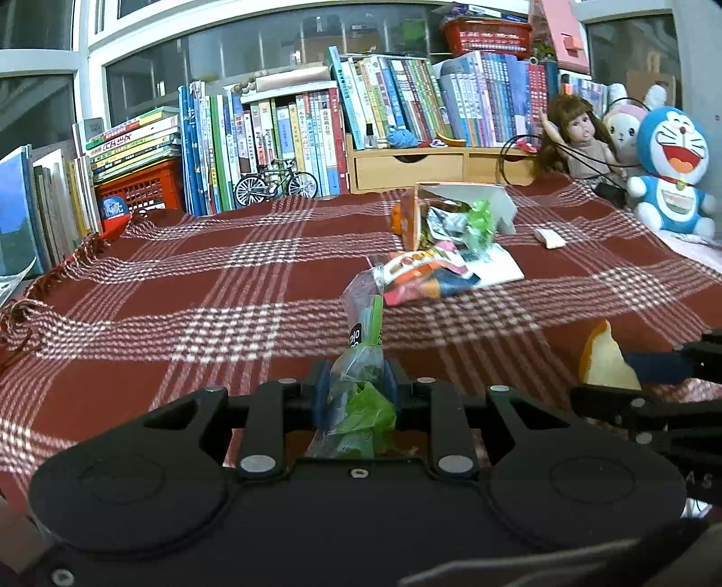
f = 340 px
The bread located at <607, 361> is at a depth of 14 cm.
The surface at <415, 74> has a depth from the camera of 65 cm.
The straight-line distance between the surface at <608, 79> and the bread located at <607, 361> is 100 cm.
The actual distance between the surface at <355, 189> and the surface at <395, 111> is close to 21 cm.
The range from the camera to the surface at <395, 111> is 68 cm.
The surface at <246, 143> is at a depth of 65 cm.
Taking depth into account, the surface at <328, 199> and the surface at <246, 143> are 23 cm apart.
